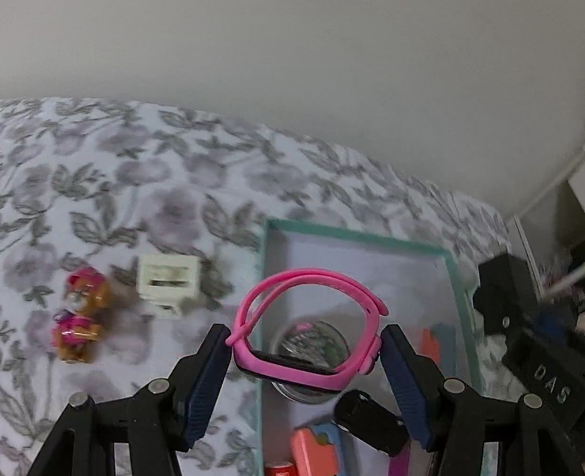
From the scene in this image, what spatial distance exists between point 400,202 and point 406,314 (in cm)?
17.2

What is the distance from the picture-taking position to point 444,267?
326mm

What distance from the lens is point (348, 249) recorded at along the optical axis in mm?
309

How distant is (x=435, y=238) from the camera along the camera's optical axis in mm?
373

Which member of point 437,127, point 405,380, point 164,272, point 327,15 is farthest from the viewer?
point 437,127

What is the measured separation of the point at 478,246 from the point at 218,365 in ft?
1.47

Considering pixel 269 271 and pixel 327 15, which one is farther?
pixel 327 15

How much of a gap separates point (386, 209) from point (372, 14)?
0.27m

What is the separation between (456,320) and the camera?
0.29m

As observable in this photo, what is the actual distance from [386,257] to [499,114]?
33.1 centimetres

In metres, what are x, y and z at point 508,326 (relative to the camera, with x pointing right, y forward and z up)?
(0.121, 0.122, -0.048)

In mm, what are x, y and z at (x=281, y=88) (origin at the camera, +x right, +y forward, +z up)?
(-18, 376, 215)

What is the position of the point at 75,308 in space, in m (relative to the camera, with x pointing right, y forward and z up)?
(-0.171, 0.175, -0.052)

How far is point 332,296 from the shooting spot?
27.4cm

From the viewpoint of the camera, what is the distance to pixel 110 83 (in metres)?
0.36

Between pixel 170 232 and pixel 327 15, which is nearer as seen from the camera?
pixel 170 232

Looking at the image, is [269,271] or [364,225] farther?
[364,225]

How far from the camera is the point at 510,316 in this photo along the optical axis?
0.405 feet

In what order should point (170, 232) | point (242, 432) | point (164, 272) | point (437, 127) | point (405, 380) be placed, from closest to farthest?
point (405, 380)
point (242, 432)
point (164, 272)
point (170, 232)
point (437, 127)

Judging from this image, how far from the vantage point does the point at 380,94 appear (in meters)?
0.37

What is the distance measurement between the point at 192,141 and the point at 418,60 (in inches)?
12.90

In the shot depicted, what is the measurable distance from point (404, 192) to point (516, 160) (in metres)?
0.27

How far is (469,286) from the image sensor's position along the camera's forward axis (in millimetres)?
342
